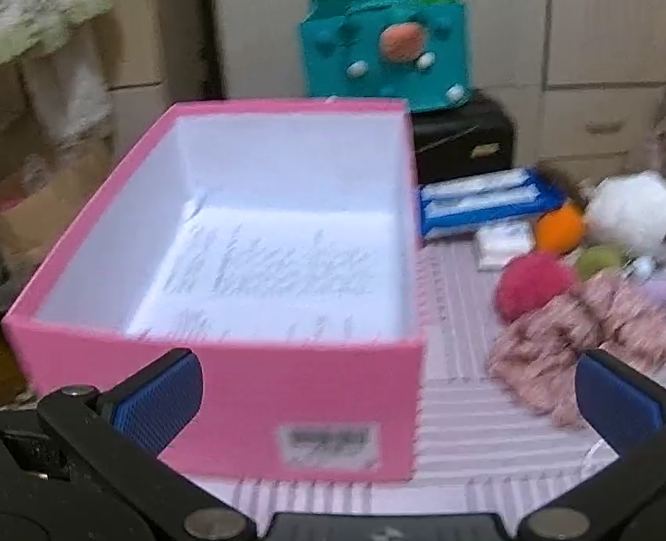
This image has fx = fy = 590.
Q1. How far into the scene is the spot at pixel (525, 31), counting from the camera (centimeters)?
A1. 111.1 centimeters

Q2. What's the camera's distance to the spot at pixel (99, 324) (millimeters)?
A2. 351 millimeters

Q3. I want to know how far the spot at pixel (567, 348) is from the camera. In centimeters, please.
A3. 33.4 centimeters

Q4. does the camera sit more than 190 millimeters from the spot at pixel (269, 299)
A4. yes

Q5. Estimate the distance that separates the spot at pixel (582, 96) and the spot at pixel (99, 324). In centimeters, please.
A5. 119.5 centimeters

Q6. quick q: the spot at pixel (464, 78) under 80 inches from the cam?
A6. yes

